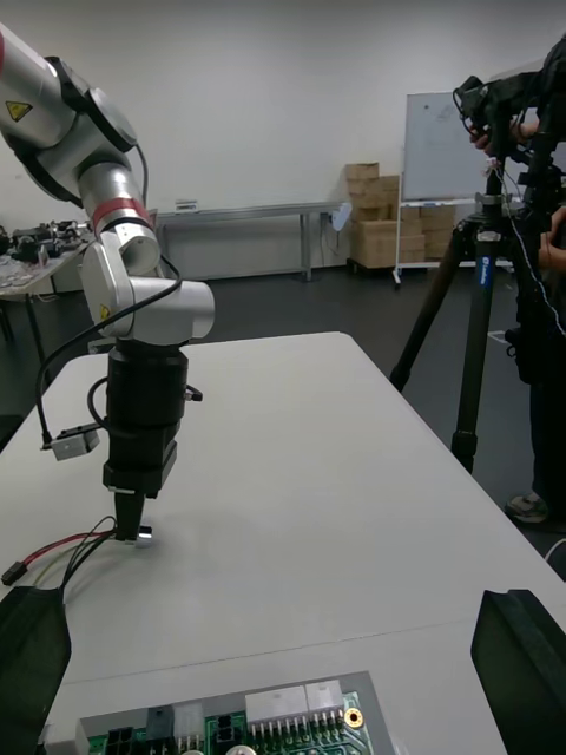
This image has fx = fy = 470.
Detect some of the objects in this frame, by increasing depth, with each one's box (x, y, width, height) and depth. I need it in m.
1. black tripod: [390, 172, 125, 300]; 0.966 m
2. whiteboard: [402, 92, 84, 109]; 4.459 m
3. cardboard box: [401, 208, 20, 14]; 4.822 m
4. cardboard box: [401, 219, 22, 17]; 4.877 m
5. cardboard box: [400, 235, 26, 22]; 4.939 m
6. cardboard box: [424, 229, 28, 19]; 4.964 m
7. cardboard box: [379, 176, 21, 17]; 4.964 m
8. cardboard box: [345, 163, 35, 17]; 4.968 m
9. cardboard box: [350, 234, 46, 35]; 4.993 m
10. cardboard box: [400, 249, 26, 14]; 4.995 m
11. cardboard box: [426, 243, 22, 17]; 5.017 m
12. grey metal table: [157, 202, 186, 80]; 5.019 m
13. cardboard box: [347, 178, 34, 19]; 5.038 m
14. cardboard box: [351, 205, 39, 17]; 5.145 m

